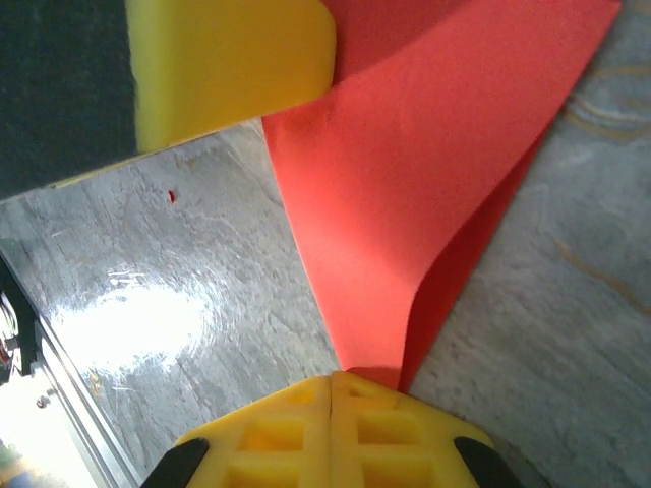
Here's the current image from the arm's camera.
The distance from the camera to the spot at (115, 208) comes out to 161 millimeters.
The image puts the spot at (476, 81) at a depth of 61 millimeters.
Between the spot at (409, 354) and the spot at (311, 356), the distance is 30 millimeters.
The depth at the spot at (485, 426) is 73 millimeters.
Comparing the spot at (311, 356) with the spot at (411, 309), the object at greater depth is the spot at (311, 356).
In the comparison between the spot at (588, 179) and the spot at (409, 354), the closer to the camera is the spot at (588, 179).
